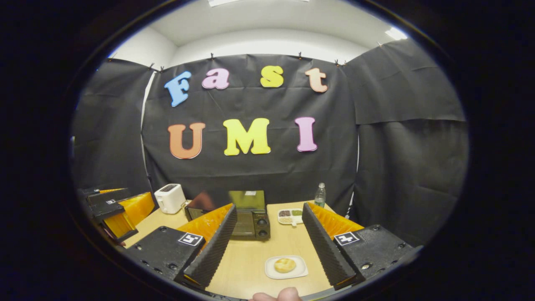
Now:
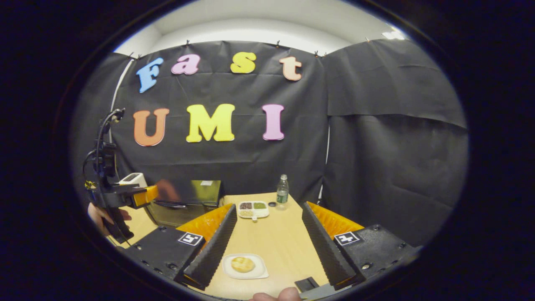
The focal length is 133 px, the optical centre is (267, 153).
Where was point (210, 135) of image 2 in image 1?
[247, 148]
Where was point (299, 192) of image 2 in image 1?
[332, 199]
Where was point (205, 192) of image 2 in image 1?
[254, 202]
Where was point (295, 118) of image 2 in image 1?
[326, 129]
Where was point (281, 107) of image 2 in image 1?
[312, 119]
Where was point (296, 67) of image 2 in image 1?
[322, 79]
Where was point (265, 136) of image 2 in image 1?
[299, 148]
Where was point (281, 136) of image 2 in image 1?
[315, 147]
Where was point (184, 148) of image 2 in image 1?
[221, 160]
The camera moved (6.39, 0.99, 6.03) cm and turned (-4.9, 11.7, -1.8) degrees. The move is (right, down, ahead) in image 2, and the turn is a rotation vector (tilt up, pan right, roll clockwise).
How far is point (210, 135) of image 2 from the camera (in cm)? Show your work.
Same point in image 1: (247, 148)
Lens distortion: small
With the camera's turn undone = (247, 148) rotated by (4.9, -11.7, 1.8) degrees = (218, 135)
Shift in x = 218 - 210 = 8 px, too small to triangulate
Depth ≈ 87.6 cm
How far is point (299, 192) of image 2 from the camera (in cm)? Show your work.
Same point in image 1: (332, 199)
Lens distortion: too large to triangulate
Depth ≈ 105.5 cm
